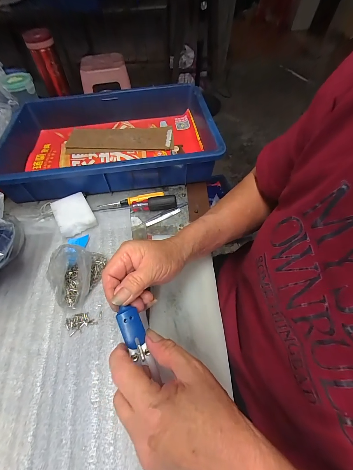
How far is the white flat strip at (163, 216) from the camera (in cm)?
38.2
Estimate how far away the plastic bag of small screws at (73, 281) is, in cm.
29.2
